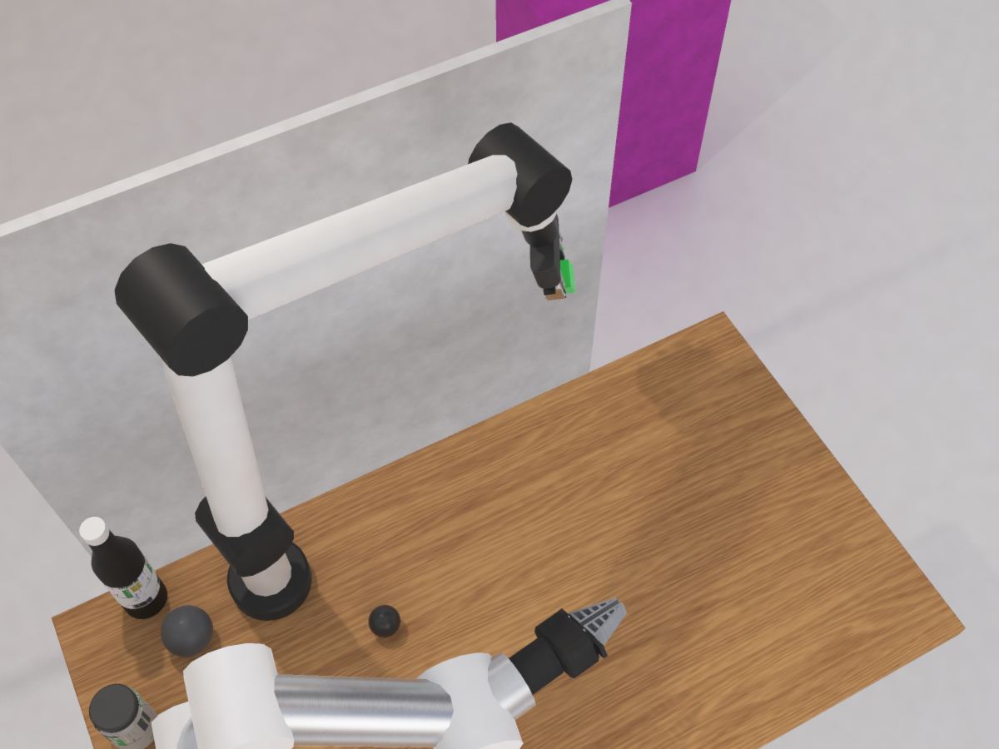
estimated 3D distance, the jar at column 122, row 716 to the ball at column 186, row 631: 0.14 meters
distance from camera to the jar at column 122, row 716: 1.35 meters
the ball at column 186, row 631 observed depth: 1.45 meters
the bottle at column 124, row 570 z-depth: 1.40 meters
